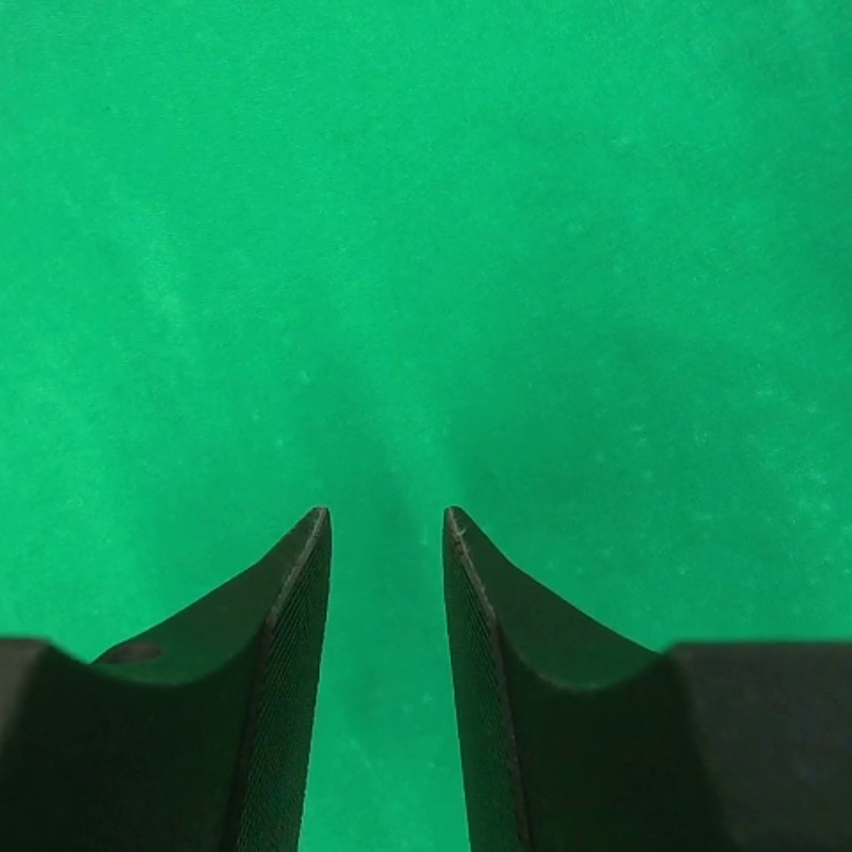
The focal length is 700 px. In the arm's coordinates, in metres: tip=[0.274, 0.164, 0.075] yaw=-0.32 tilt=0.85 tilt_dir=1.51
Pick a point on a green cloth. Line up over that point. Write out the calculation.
Green cloth: pixel (593, 274)
Spot straight below the gripper: (445, 487)
Error right in the image ≈ 0.042 m
Error up in the image ≈ 0.060 m
Image right, in the arm's axes = (cos(yaw), sin(yaw)) = (cos(-0.32), sin(-0.32)) = (0.949, -0.315)
Image up, in the arm's axes = (-sin(yaw), cos(yaw)) = (0.315, 0.949)
Move = error right * image right + error up * image up = 0.042 * (0.949, -0.315) + 0.060 * (0.315, 0.949) = (0.059, 0.044) m
New position = tip + move = (0.274, 0.164) + (0.059, 0.044) = (0.333, 0.208) m
Length of the move = sqrt(0.059^2 + 0.044^2) = 0.074 m
Lined up to begin with (within 0.02 m)? 0.074 >= 0.02, so no
